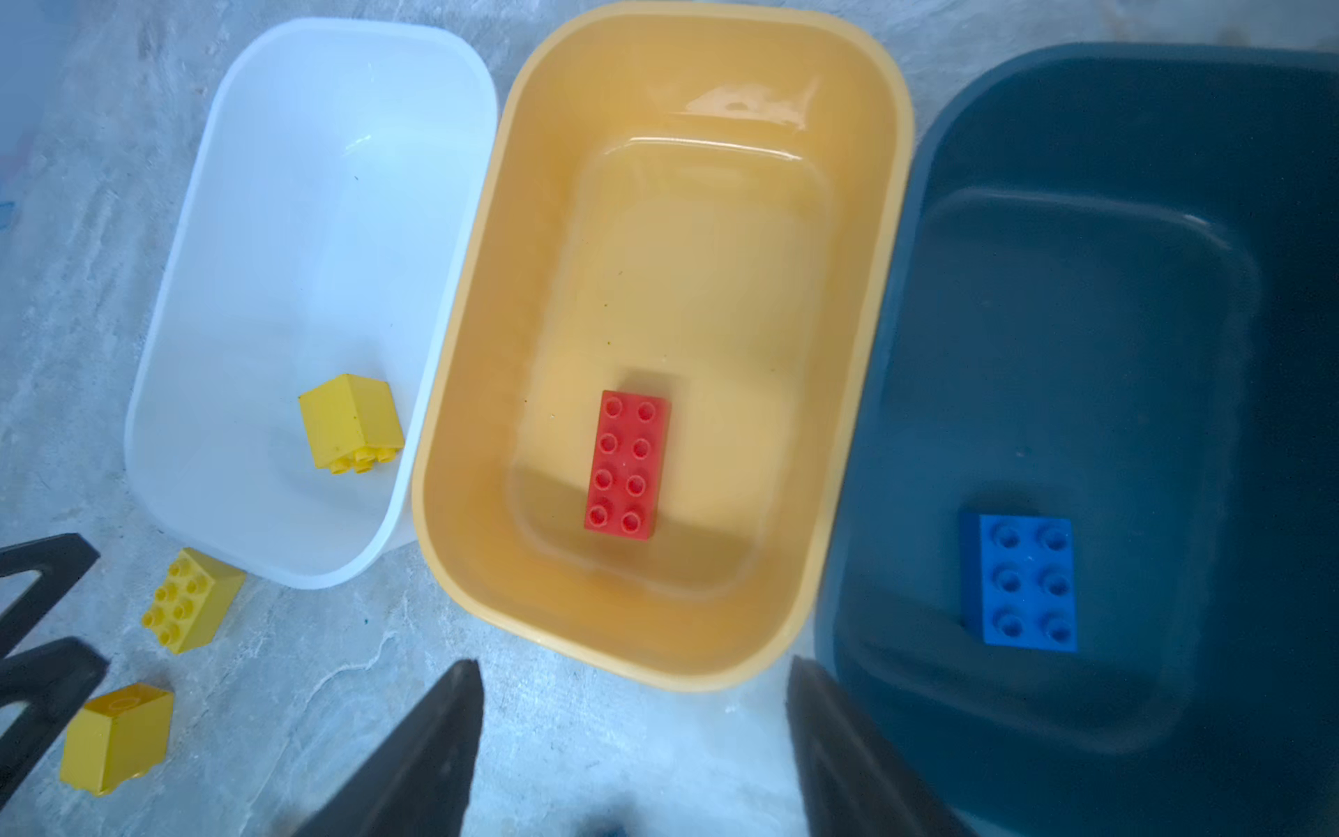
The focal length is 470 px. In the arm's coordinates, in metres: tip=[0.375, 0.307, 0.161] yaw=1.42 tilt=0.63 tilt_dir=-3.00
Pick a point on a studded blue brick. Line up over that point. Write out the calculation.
Studded blue brick: pixel (1015, 550)
Spot straight below the gripper: (692, 567)
Offset right in the picture ≈ 0.132 m
Offset up in the picture ≈ 0.012 m
Picture right, in the arm's axes = (cos(yaw), sin(yaw)) = (cos(1.42), sin(1.42)) = (0.150, 0.989)
Picture up, in the arm's axes = (-sin(yaw), cos(yaw)) = (-0.989, 0.150)
Move = offset right × picture right + offset up × picture up = 0.132 × (0.150, 0.989) + 0.012 × (-0.989, 0.150) = (0.008, 0.132) m
New position = tip + move = (0.375, 0.307) + (0.008, 0.132) = (0.383, 0.439) m
Length of the move = √(0.008² + 0.132²) = 0.132 m
Lined up already (within 0.02 m)? 0.132 ≥ 0.02, so no
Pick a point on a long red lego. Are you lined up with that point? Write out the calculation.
Long red lego: pixel (621, 495)
Spot straight below the gripper: (692, 567)
Offset right in the picture ≈ -0.031 m
Offset up in the picture ≈ 0.033 m
Picture right, in the arm's axes = (cos(yaw), sin(yaw)) = (cos(1.42), sin(1.42)) = (0.150, 0.989)
Picture up, in the arm's axes = (-sin(yaw), cos(yaw)) = (-0.989, 0.150)
Move = offset right × picture right + offset up × picture up = -0.031 × (0.150, 0.989) + 0.033 × (-0.989, 0.150) = (-0.037, -0.026) m
New position = tip + move = (0.375, 0.307) + (-0.037, -0.026) = (0.338, 0.281) m
Length of the move = √((-0.037)² + (-0.026)²) = 0.045 m
Lined up (within 0.02 m)? 0.045 ≥ 0.02, so no
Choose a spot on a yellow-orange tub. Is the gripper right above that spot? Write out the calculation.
Yellow-orange tub: pixel (676, 263)
Spot straight below the gripper: (692, 567)
Offset right in the picture ≈ -0.004 m
Offset up in the picture ≈ 0.145 m
Picture right, in the arm's axes = (cos(yaw), sin(yaw)) = (cos(1.42), sin(1.42)) = (0.150, 0.989)
Picture up, in the arm's axes = (-sin(yaw), cos(yaw)) = (-0.989, 0.150)
Move = offset right × picture right + offset up × picture up = -0.004 × (0.150, 0.989) + 0.145 × (-0.989, 0.150) = (-0.144, 0.018) m
New position = tip + move = (0.375, 0.307) + (-0.144, 0.018) = (0.231, 0.325) m
Length of the move = √((-0.144)² + 0.018²) = 0.145 m
Lined up (within 0.02 m)? 0.145 ≥ 0.02, so no
